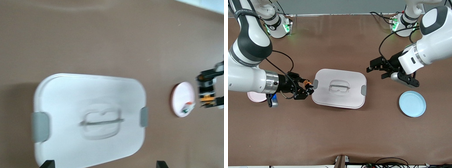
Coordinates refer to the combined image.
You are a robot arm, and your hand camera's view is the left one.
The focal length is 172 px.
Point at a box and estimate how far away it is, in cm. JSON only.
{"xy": [70, 99], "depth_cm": 40.5}
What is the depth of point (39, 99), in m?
0.36
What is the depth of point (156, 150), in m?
0.83
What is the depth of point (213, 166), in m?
1.20
